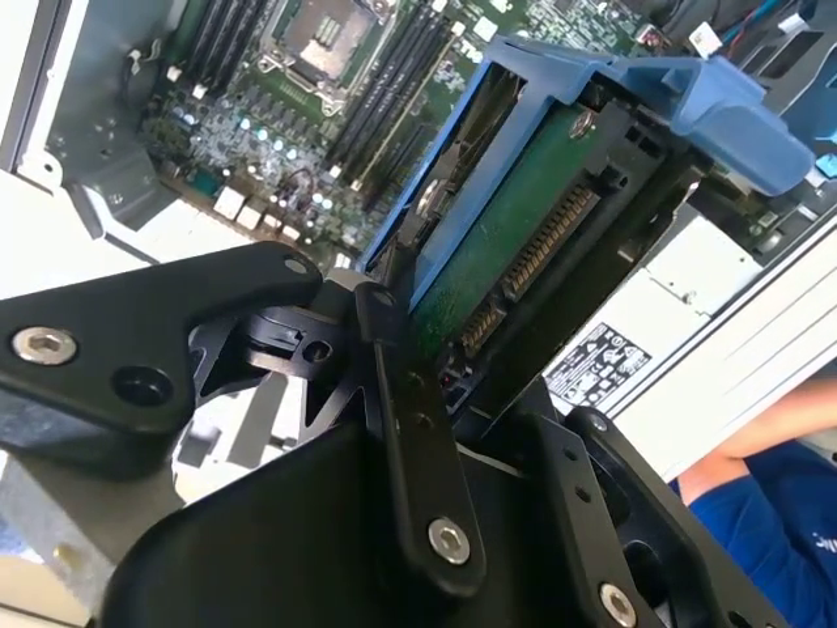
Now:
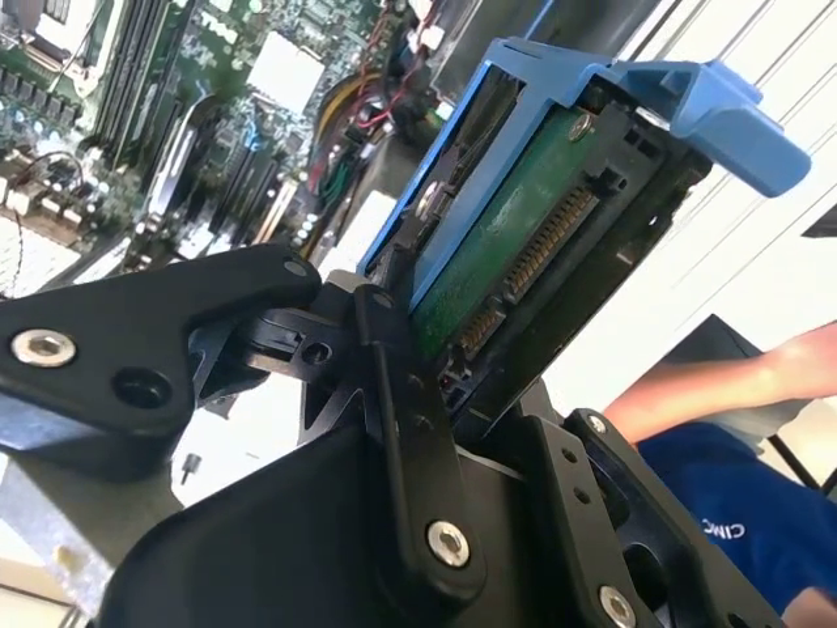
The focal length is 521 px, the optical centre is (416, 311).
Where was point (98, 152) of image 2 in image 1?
[338, 170]
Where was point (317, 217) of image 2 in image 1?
hidden
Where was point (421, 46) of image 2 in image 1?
hidden
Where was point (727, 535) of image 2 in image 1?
[835, 549]
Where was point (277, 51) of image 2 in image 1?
hidden
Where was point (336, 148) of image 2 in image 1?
hidden
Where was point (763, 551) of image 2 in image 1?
out of view
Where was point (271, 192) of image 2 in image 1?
hidden
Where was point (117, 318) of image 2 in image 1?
on the gripper
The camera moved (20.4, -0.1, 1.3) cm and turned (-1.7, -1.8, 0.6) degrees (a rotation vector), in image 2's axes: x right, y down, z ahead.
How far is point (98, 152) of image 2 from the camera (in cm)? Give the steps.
Same point in image 1: (338, 170)
Lens distortion: small
With the camera's turn undone = (338, 170) rotated by (1.7, 1.8, -0.6) degrees = (353, 155)
Shift in x = 353 - 98 = 255 px
Pixels from centre = 353 - 416 = -63 px
Depth = (focal length × move right - pixels from centre × move ahead) / shift = (521 × 20.4 - (-63) × 1.3) / 255 = (10628.4 - (-81.9)) / 255 = 10710.3 / 255 = 42.0 cm
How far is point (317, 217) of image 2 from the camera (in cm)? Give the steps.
Same point in image 1: hidden, so can't triangulate
Depth by eye ≈ 45.1 cm
